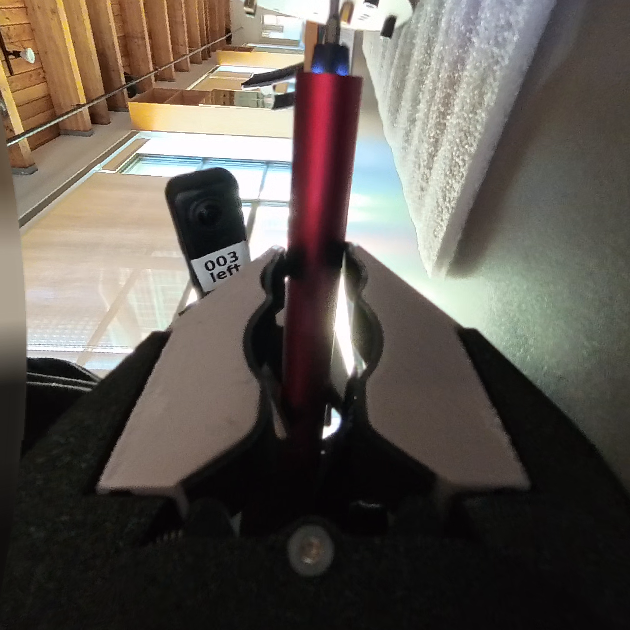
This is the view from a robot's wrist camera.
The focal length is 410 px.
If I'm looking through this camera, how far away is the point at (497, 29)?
4.2 inches
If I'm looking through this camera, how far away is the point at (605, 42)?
2.8 inches
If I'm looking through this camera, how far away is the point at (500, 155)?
4.3 inches
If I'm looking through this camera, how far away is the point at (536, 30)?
3.7 inches
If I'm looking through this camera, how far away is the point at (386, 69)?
9.6 inches
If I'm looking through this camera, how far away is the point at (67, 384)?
12.1 inches
